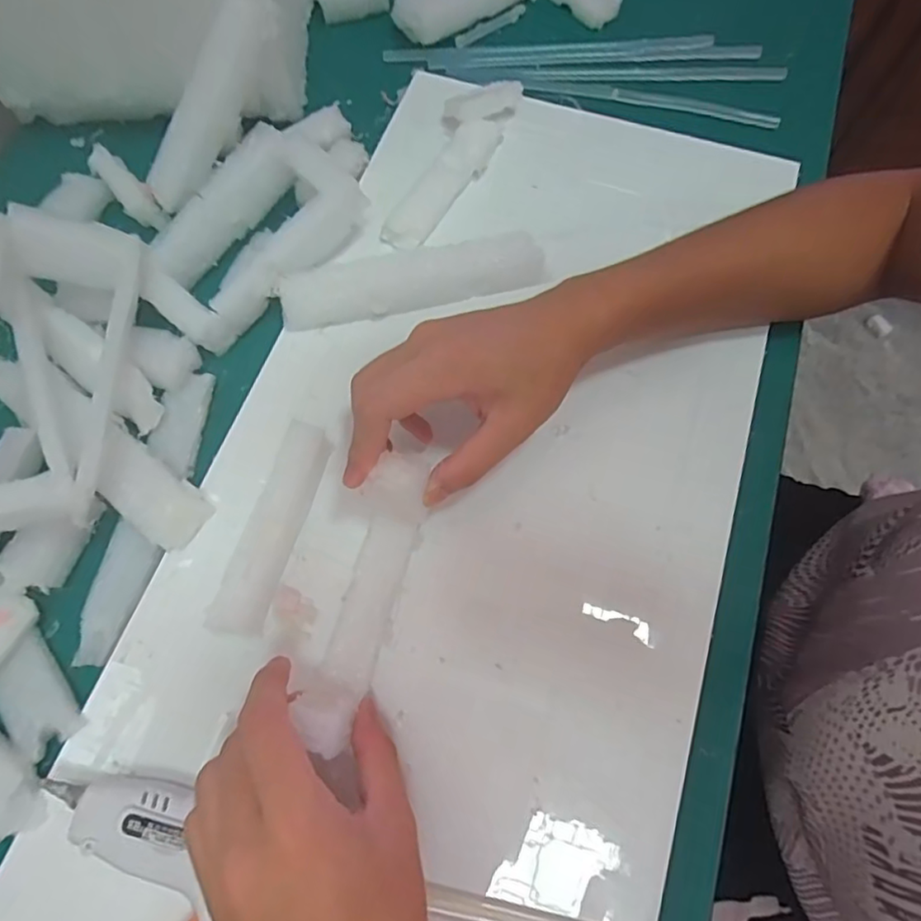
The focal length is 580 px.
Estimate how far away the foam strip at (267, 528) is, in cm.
31.9
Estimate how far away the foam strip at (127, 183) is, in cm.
40.1
